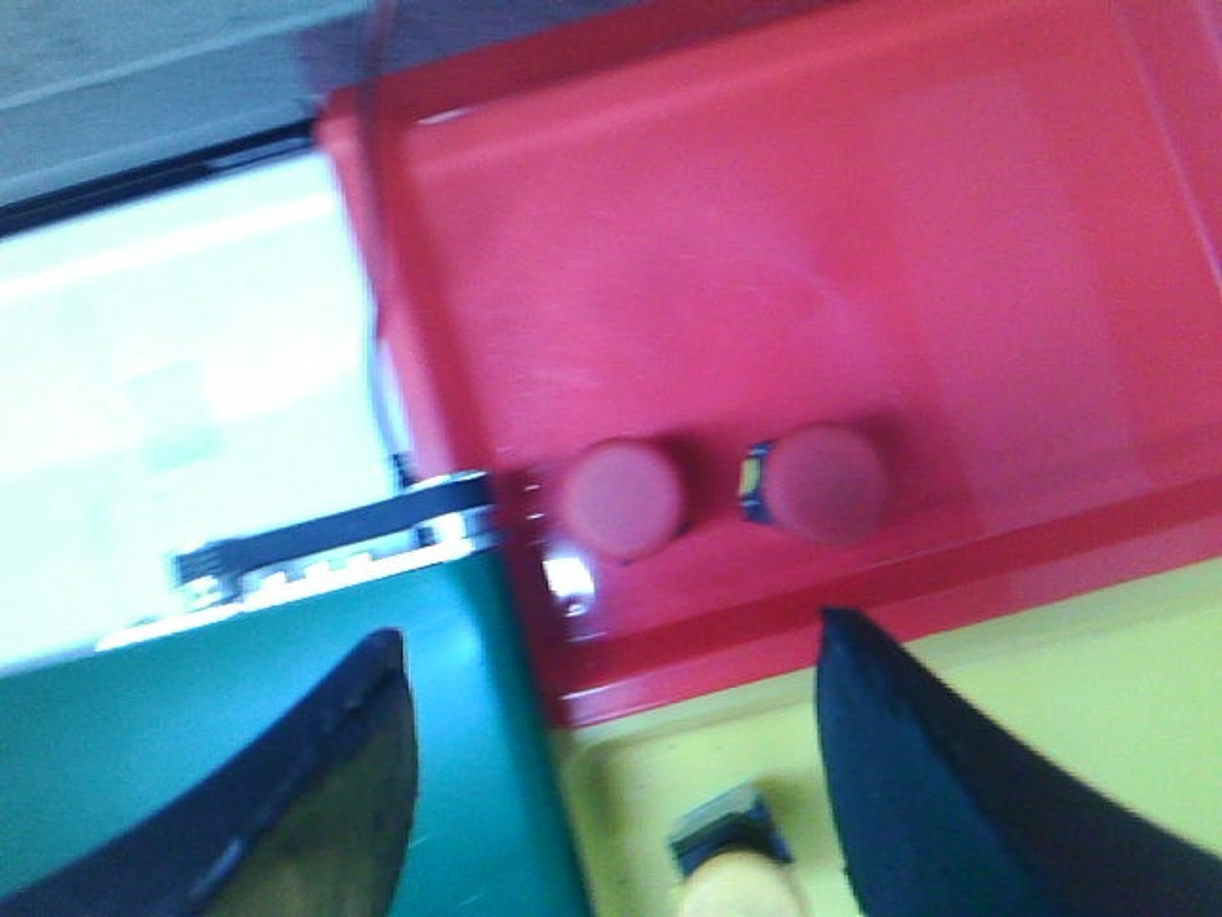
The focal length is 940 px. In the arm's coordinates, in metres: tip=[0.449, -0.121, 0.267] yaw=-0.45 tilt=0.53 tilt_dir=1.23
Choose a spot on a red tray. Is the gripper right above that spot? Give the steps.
Red tray: pixel (701, 228)
Spot straight below the gripper: (666, 626)
Offset right in the image: about 0.020 m
Offset up in the image: about 0.153 m
Image right, in the arm's axes = (cos(yaw), sin(yaw)) = (cos(-0.45), sin(-0.45)) = (0.900, -0.435)
Image up, in the arm's axes = (-sin(yaw), cos(yaw)) = (0.435, 0.900)
Move = offset right * image right + offset up * image up = 0.020 * (0.900, -0.435) + 0.153 * (0.435, 0.900) = (0.085, 0.129) m
New position = tip + move = (0.449, -0.121) + (0.085, 0.129) = (0.534, 0.008) m
Length of the move = sqrt(0.085^2 + 0.129^2) = 0.154 m
Lined up (within 0.02 m)? 0.154 >= 0.02, so no
